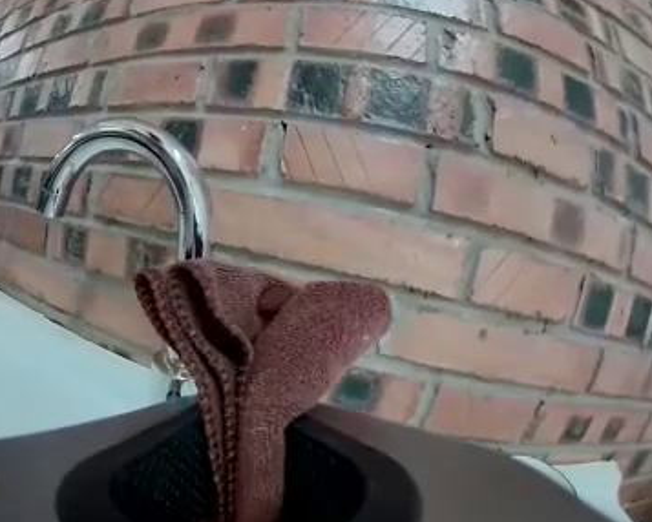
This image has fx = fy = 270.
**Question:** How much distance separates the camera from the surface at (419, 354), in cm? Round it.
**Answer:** 23 cm

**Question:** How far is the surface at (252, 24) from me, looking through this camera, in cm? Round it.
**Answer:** 21 cm

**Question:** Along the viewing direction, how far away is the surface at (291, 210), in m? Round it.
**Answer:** 0.22 m

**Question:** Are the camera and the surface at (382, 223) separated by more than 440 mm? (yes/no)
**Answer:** no

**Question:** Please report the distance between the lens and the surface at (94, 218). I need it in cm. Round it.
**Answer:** 22 cm

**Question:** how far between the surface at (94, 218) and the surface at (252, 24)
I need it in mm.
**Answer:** 255 mm

